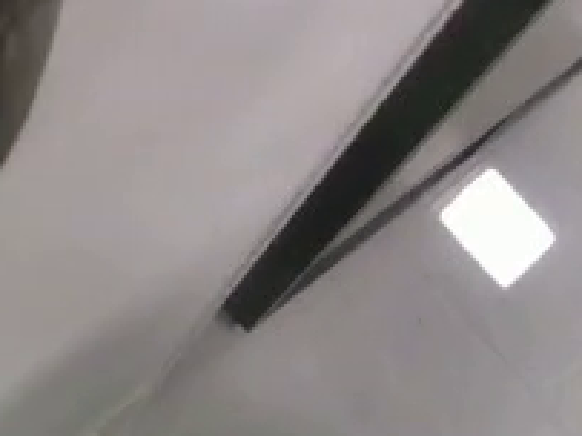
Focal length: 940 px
For the spot at pixel (362, 385) and the spot at pixel (494, 236), whose distance to the camera is larger?
Answer:
the spot at pixel (494, 236)
33 inches — is the spot at pixel (440, 213) closer than that to the camera? Reply YES or NO.
Answer:
NO
I need to know which of the spot at pixel (227, 368) and the spot at pixel (477, 322) is farther from the camera.
Answer:
the spot at pixel (477, 322)
Give me the range from the camera to the spot at pixel (434, 305).
Answer:
41 inches
If I'm looking through this camera, how far away is the spot at pixel (554, 291)?
Answer:
45 inches
